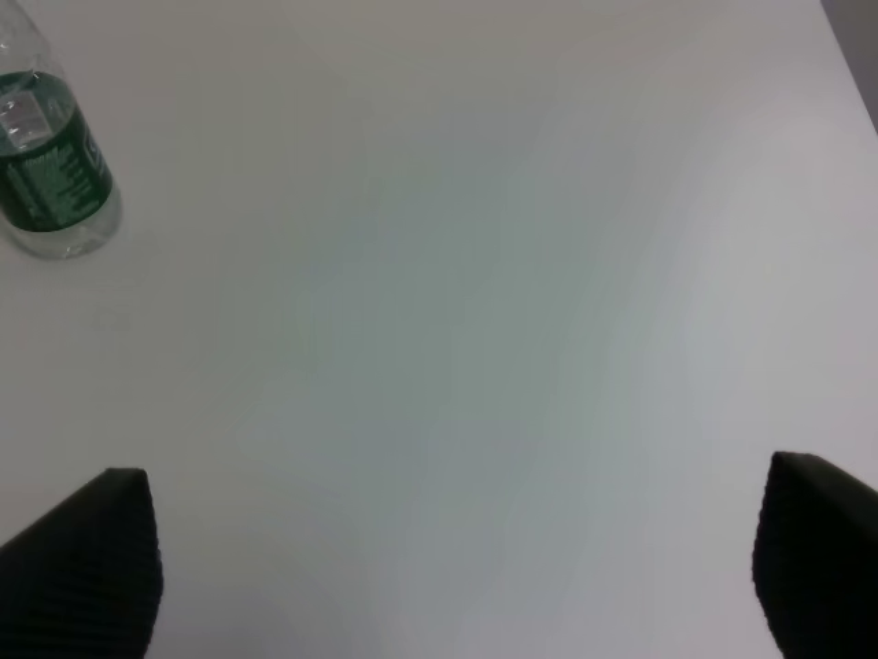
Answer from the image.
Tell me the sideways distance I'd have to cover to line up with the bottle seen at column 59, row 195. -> Left 6 in.
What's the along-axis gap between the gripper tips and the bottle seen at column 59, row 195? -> About 10 in.
